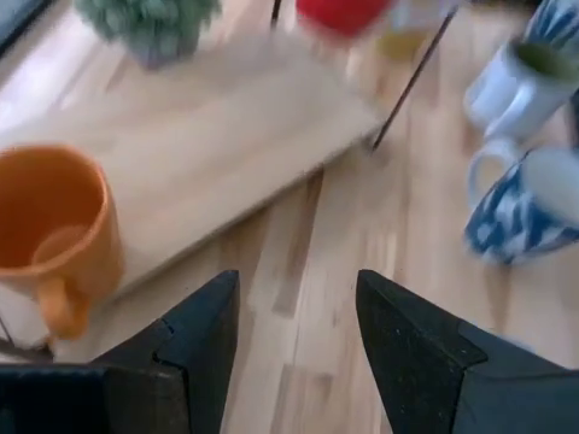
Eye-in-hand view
Q1. Let me check the distance from the point at (x=29, y=75) to the orange mug at (x=31, y=235). No need to be exact. Write numbers in words.
A1. two hundred seventy-two millimetres

Q2. In terms of depth, which comes first from the camera: the orange mug at (x=31, y=235) or the point at (x=559, y=77)?
A2. the orange mug at (x=31, y=235)

Q3. What's the distance to the point at (x=29, y=75) from the camera position? No need to be exact. Write numbers in words.
A3. four hundred forty-one millimetres

Q4. Depth order question: does the point at (x=19, y=314) come after the point at (x=199, y=186) going away from the camera? (yes/no)
A4. no

Q5. Let me know the depth of the point at (x=339, y=315). No need to be exact. Write numbers in words.
A5. three hundred sixty millimetres

Q6. Tell me the distance from the viewpoint to the point at (x=381, y=211). No need to be exact. Write numbers in words.
A6. four hundred twenty-eight millimetres

Q7. Quick one: depth of the point at (x=445, y=191)? No need to be exact. Write numbers in words.
A7. four hundred fifty-eight millimetres

Q8. how far apart the point at (x=19, y=314) and the point at (x=339, y=315)
No need to be exact. Write numbers in words.
A8. two hundred fifty-seven millimetres

